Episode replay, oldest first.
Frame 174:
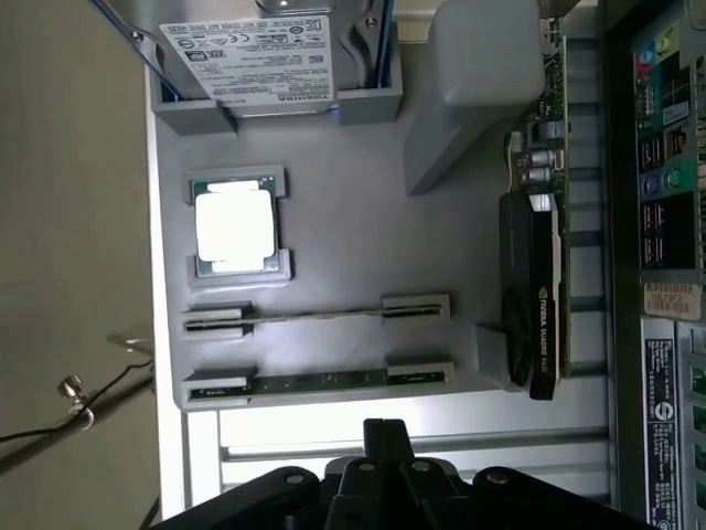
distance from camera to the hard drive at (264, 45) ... 174 mm
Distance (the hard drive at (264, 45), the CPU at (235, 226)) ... 97 mm
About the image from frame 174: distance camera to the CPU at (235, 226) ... 238 mm
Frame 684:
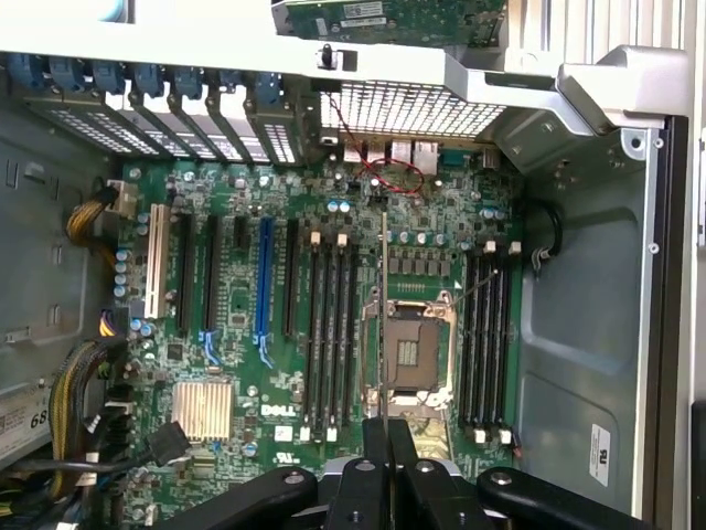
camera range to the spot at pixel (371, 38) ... 321 mm
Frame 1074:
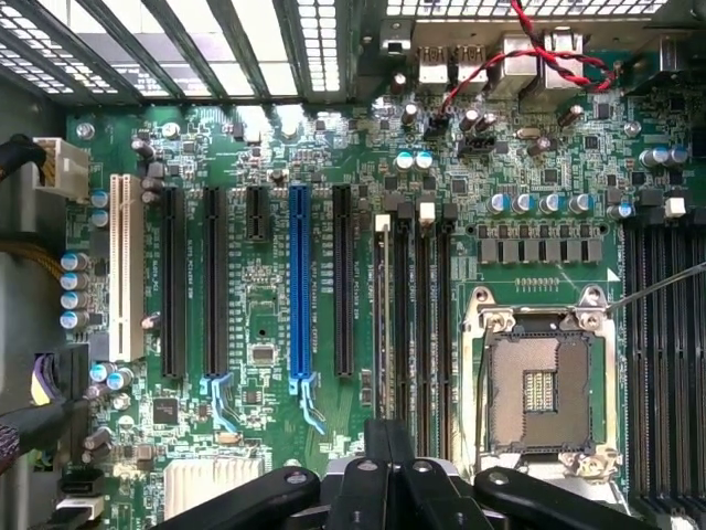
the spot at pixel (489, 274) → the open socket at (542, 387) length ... 62 mm
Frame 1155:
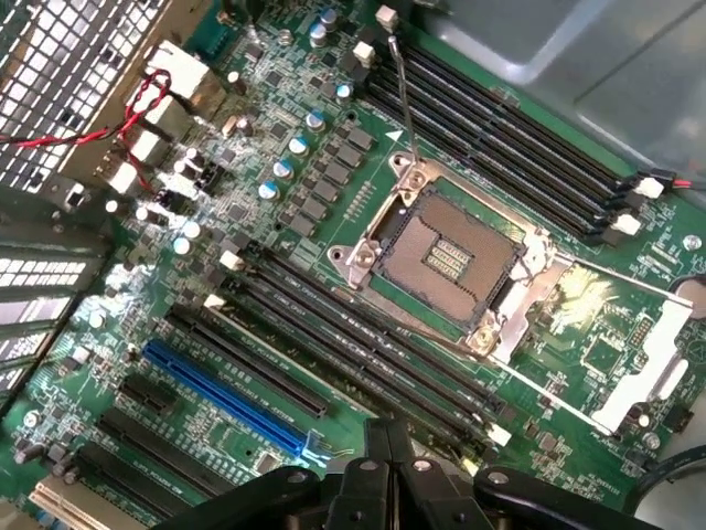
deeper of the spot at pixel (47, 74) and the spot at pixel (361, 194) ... The spot at pixel (361, 194)
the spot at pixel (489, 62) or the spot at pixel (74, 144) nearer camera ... The spot at pixel (74, 144)
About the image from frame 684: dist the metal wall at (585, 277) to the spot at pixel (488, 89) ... 137 mm
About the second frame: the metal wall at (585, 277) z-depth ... 273 mm
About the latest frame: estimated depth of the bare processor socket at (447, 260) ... 217 mm
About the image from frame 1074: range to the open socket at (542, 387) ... 213 mm
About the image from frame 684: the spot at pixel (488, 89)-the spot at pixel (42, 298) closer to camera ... The spot at pixel (488, 89)
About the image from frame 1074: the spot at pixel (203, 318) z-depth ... 205 mm
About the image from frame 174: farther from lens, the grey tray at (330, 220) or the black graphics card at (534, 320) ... The grey tray
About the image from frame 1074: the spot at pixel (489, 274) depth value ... 214 mm
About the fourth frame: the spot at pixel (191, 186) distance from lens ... 218 mm
